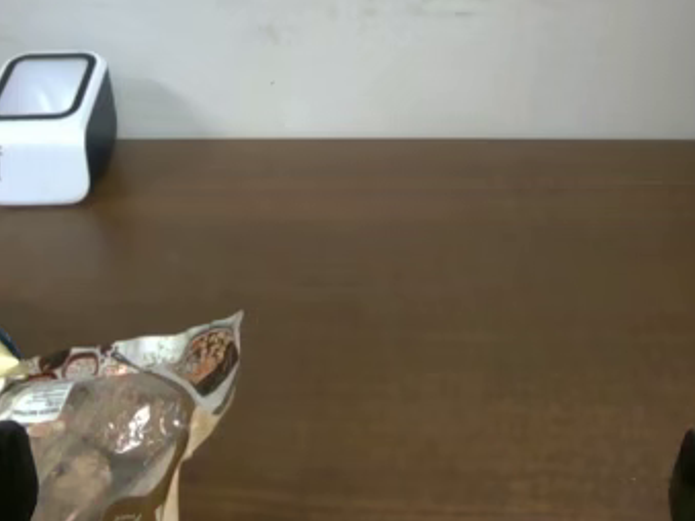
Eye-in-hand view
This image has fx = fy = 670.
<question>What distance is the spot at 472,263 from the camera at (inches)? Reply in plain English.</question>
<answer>The estimated depth of the spot at 472,263 from the camera is 17.6 in.</answer>
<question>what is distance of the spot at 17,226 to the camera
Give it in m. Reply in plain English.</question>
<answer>The z-distance from the camera to the spot at 17,226 is 0.499 m.</answer>
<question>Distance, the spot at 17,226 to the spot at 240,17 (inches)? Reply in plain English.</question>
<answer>Measured point to point, the spot at 17,226 and the spot at 240,17 are 10.0 in apart.</answer>
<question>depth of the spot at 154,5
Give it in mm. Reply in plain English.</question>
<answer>The spot at 154,5 is at a depth of 569 mm.</answer>
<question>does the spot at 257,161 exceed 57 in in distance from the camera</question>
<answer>no</answer>
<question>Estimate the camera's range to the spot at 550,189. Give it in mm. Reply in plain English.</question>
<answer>The camera is separated from the spot at 550,189 by 537 mm.</answer>
